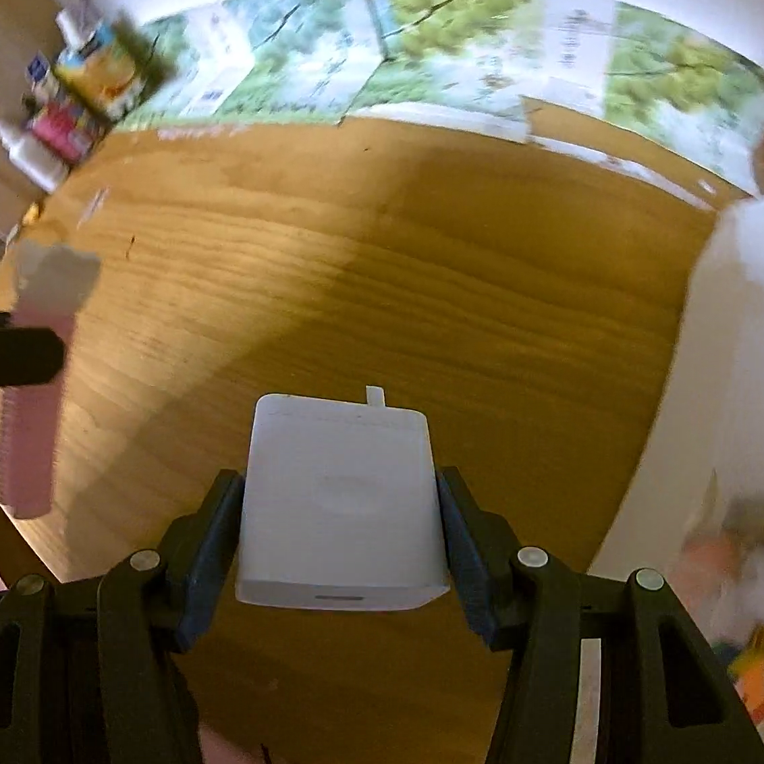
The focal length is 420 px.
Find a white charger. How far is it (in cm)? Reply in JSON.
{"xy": [342, 522], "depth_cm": 9.6}
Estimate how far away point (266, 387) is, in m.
0.25
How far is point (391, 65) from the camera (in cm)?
31.6
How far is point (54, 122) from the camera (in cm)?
35.6
